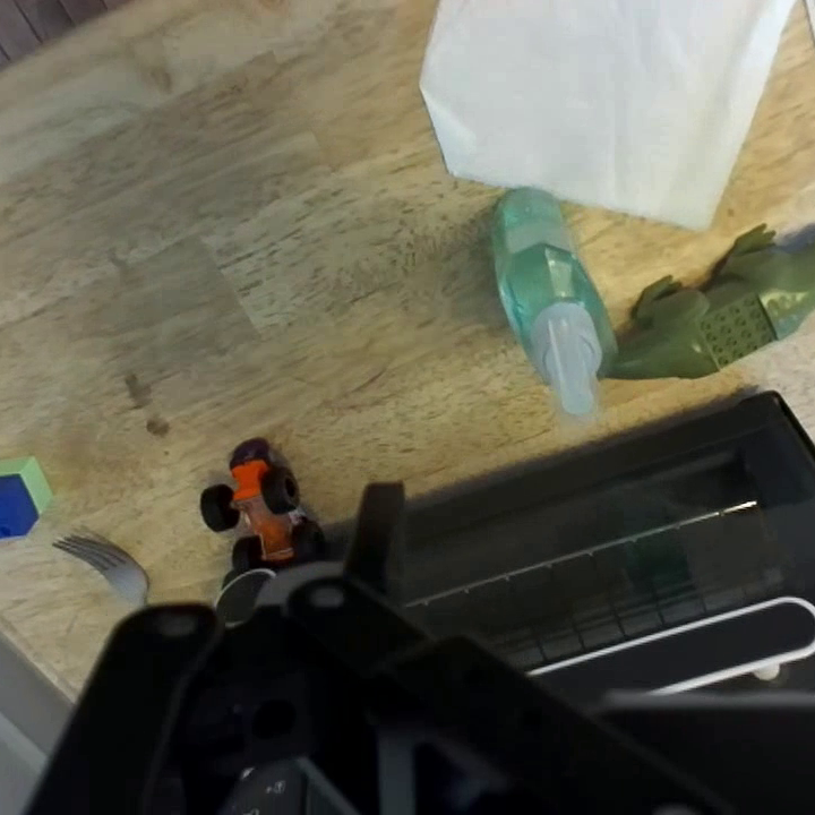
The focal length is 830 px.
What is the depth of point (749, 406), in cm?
47.2
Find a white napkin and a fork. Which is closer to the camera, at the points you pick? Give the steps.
White napkin: pixel (592, 94), depth ≈ 41.4 cm
Fork: pixel (85, 545), depth ≈ 53.0 cm
Compare the depths: 41.4 < 53.0
Closer to the camera: white napkin
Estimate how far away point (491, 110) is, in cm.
41.5
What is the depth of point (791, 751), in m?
0.088
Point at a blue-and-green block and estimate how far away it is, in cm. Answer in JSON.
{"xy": [3, 496], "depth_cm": 47.7}
